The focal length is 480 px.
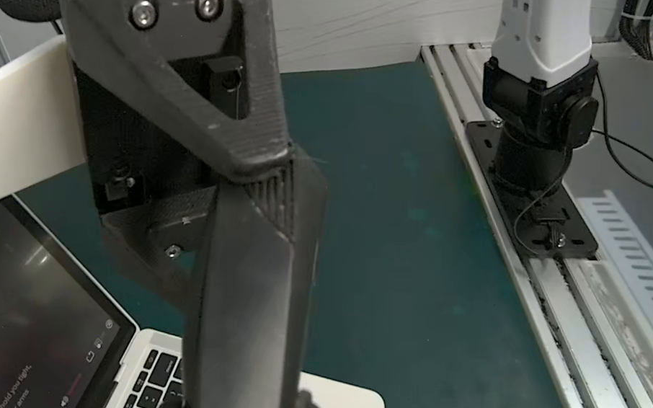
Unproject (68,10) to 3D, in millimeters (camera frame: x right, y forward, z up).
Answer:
(-62, 104, 44)

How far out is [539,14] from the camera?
42.7 centimetres

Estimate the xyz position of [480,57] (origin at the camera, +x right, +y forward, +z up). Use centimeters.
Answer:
(22.6, 77.6, 21.3)

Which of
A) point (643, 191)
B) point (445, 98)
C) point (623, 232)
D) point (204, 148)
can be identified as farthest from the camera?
point (445, 98)

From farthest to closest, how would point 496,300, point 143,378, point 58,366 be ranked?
point 496,300, point 143,378, point 58,366

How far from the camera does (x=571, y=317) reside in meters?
0.46

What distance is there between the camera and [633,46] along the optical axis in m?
0.78

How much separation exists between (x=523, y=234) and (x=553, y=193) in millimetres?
69

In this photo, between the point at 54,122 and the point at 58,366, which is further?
the point at 58,366

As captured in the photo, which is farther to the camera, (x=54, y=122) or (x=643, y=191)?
(x=643, y=191)

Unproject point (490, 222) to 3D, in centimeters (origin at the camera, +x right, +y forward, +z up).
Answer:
(16.2, 54.1, -1.5)

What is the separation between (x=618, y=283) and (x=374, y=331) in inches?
8.77

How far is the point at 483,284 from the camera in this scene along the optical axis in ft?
1.59

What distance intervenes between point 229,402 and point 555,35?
44.8 cm

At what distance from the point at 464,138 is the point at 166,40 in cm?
55.7

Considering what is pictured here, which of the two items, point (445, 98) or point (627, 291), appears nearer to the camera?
point (627, 291)

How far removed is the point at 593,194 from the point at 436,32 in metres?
0.35

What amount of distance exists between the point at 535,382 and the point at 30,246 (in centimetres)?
40.3

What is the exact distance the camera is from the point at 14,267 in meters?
0.33

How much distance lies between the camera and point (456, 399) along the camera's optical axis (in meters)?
0.41

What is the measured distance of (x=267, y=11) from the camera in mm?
125

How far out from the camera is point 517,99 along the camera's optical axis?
0.50 meters

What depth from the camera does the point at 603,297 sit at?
47.6 cm
